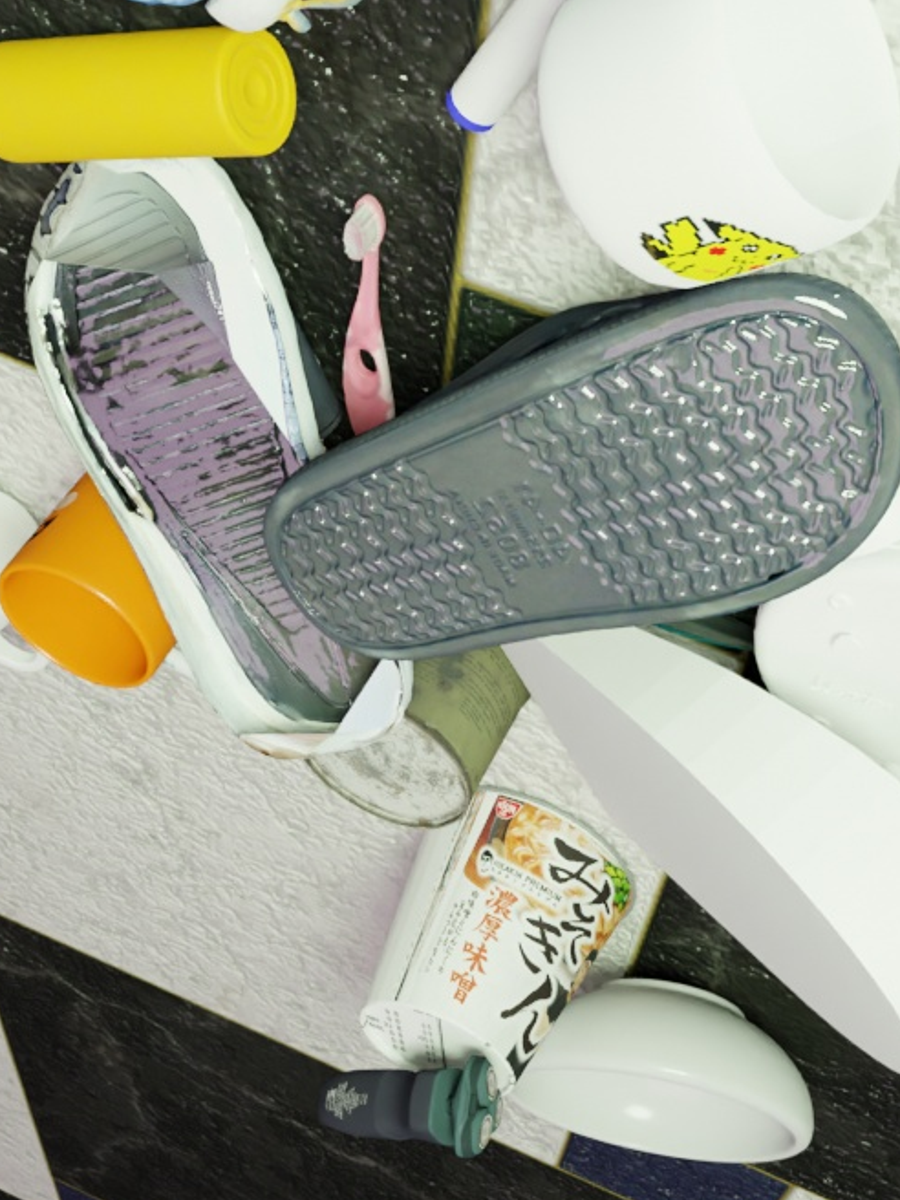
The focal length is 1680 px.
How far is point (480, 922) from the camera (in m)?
0.82
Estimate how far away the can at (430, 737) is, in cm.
77.8
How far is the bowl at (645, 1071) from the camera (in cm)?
93.9
